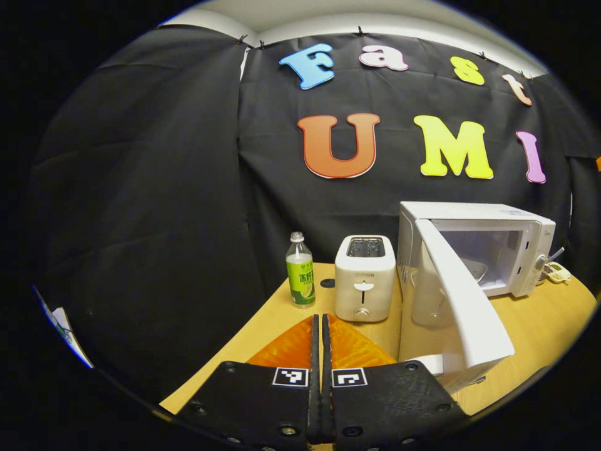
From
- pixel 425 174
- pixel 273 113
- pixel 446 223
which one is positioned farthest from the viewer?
pixel 273 113

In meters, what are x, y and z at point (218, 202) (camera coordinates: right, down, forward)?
(-0.293, -0.091, 0.662)

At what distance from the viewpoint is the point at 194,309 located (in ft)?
1.965

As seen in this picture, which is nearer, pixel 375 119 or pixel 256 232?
pixel 375 119

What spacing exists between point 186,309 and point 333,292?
0.528m

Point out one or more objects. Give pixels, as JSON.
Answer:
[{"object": "wooden table", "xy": [529, 326]}]

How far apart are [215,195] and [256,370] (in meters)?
0.677

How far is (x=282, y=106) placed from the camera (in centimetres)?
67.6

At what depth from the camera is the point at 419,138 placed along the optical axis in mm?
585

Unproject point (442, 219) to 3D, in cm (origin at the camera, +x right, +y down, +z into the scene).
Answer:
(25.6, -1.4, 29.6)

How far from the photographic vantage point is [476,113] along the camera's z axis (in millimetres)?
469

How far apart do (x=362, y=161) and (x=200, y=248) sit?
659 millimetres

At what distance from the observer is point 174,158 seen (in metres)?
0.519

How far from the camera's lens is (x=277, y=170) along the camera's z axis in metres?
0.721

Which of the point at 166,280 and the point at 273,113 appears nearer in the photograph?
the point at 166,280

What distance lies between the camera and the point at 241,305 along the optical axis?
2.471ft

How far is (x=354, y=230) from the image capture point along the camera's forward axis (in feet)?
2.309

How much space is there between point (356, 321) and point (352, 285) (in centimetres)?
10.8
